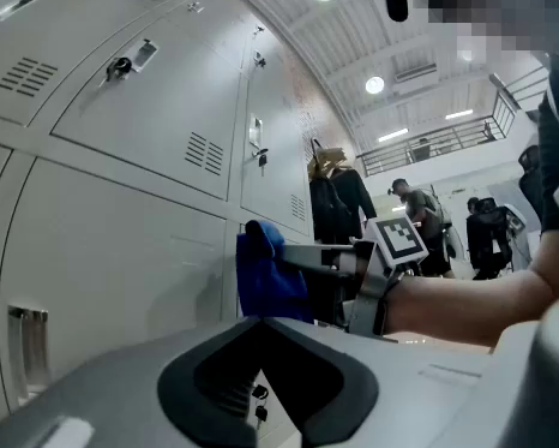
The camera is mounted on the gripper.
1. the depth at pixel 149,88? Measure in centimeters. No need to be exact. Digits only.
20
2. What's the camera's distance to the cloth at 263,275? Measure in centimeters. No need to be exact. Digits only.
21
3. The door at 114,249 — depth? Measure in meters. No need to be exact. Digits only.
0.14
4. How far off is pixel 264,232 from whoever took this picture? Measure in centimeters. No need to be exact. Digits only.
22
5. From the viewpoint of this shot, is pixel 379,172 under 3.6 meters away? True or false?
False
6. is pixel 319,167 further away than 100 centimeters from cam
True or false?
True
